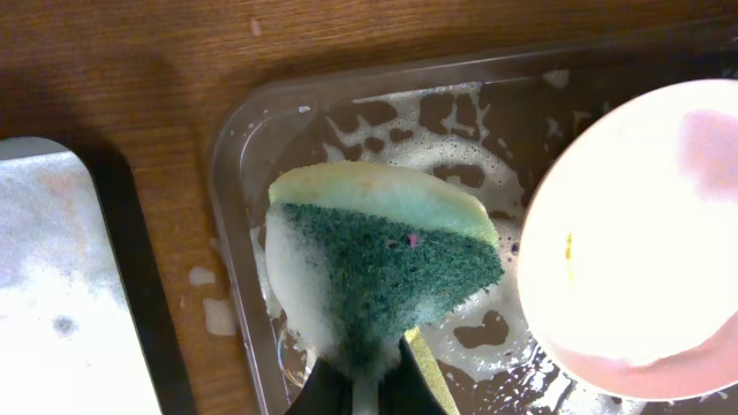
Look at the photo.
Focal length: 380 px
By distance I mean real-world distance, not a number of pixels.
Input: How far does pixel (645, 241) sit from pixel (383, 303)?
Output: 22.5 centimeters
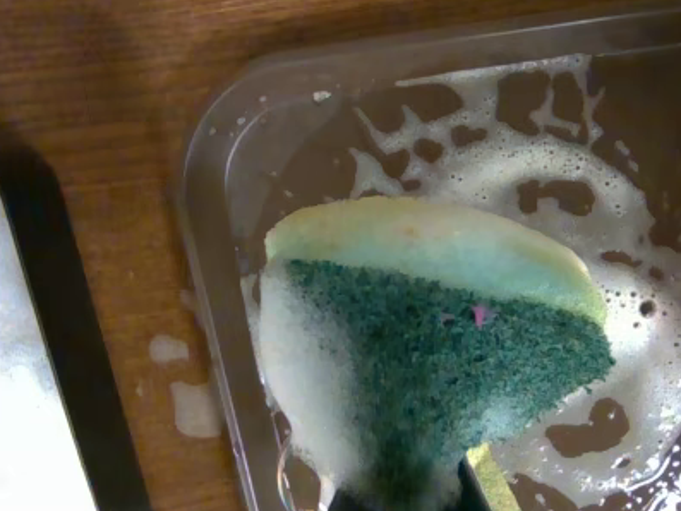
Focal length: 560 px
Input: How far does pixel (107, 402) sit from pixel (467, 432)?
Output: 19.7 centimeters
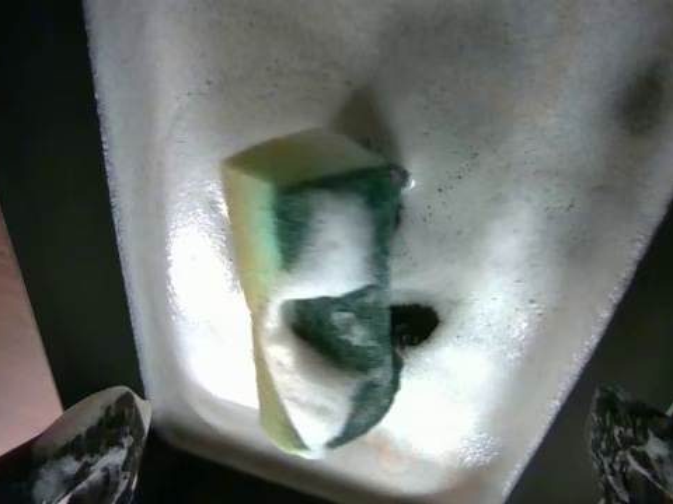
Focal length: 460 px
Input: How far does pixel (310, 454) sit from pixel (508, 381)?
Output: 7.6 centimeters
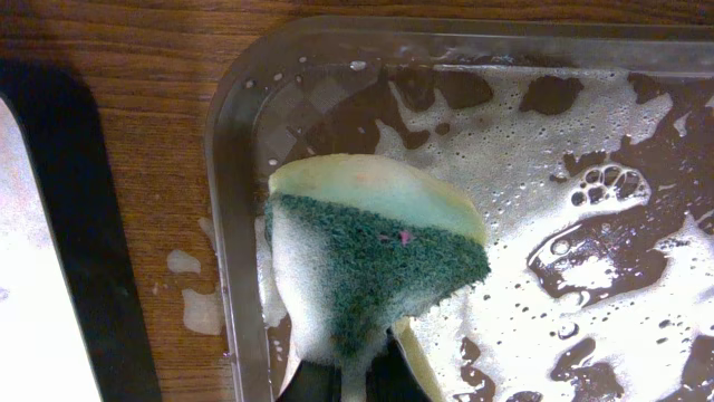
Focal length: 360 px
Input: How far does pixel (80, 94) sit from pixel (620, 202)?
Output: 22.1 centimeters
